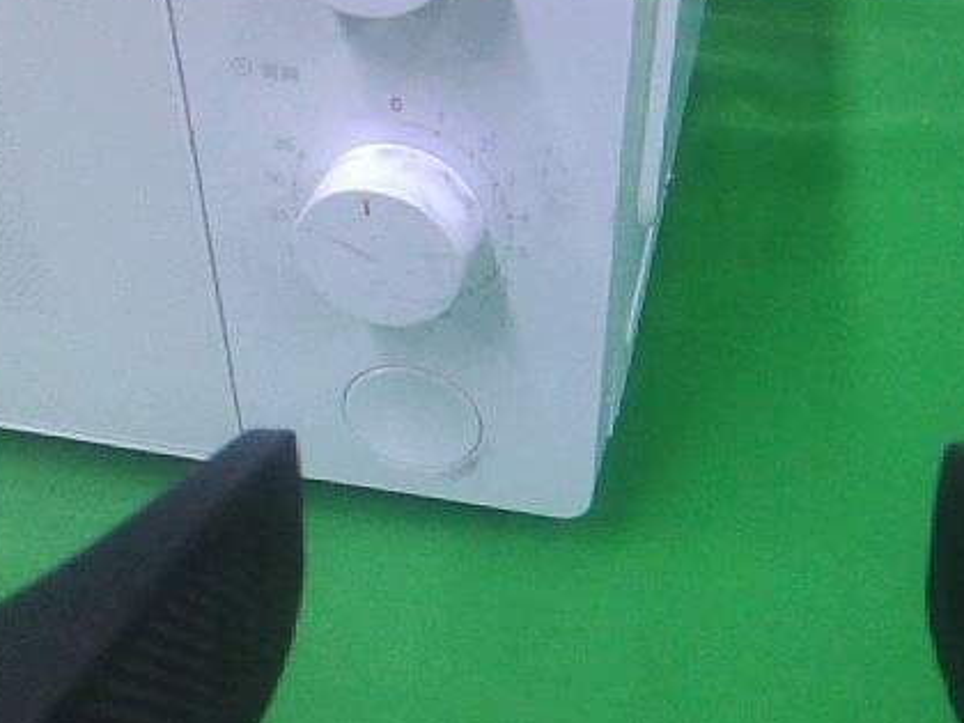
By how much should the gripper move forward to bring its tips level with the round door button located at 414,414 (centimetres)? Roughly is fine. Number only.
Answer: 15
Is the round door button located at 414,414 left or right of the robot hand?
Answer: left
